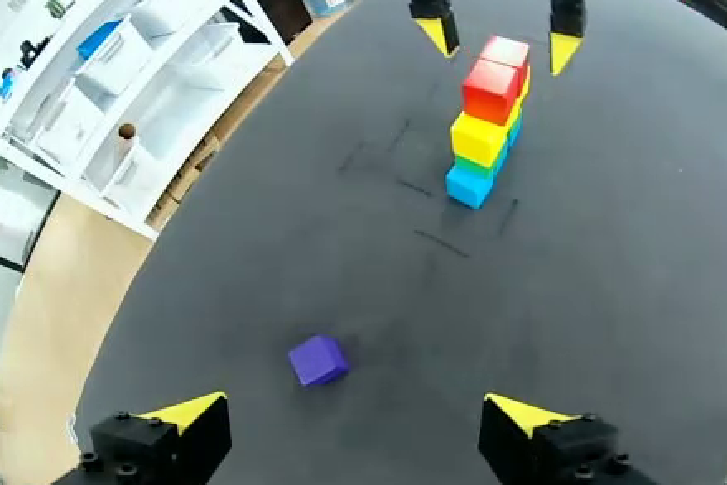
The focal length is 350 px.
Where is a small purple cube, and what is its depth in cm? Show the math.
Pixel: (317, 360)
Endpoints: (307, 340), (327, 381)
Apparent size = sqrt((327 - 307)**2 + (381 - 340)**2) = 46 px
True size ~ 3.5 cm
Depth = focal length * true size / apparent size = 350 * 3.5 / 46 = 26.6 cm
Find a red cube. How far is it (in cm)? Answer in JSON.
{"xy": [491, 86], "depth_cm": 17.8}
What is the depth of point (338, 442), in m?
0.260
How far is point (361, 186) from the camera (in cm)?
32.6
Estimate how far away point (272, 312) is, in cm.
31.5
